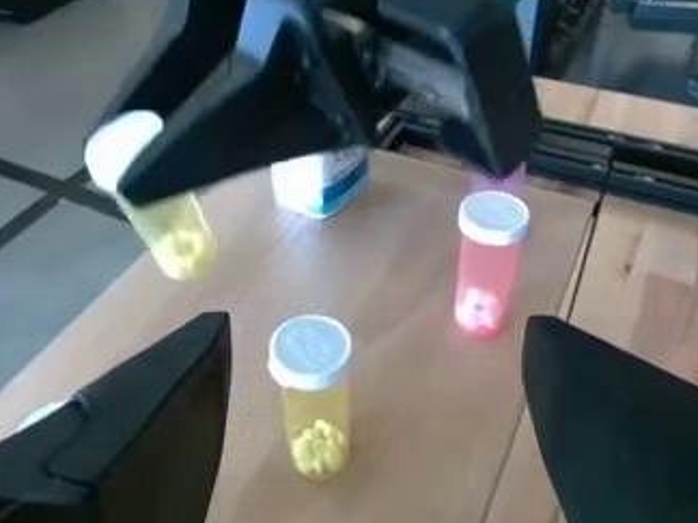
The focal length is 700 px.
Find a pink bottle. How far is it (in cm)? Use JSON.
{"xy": [490, 263], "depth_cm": 27.7}
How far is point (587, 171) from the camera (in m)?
0.616
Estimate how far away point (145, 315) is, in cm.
31.9
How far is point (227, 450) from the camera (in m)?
0.262
